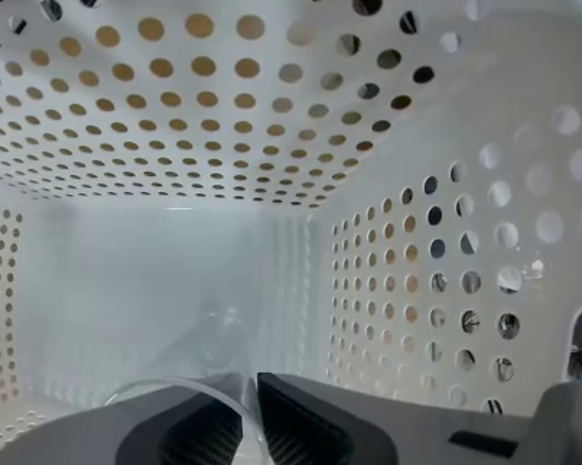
Q1. The cup is how far from the camera?
A1. about 6.4 in

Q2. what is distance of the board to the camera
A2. I'd need a view that shows the board, and this one doesn't.

Q3. Tell me how far into the scene the spot at 165,348 sits, measured from the camera.
A3. about 6.2 in

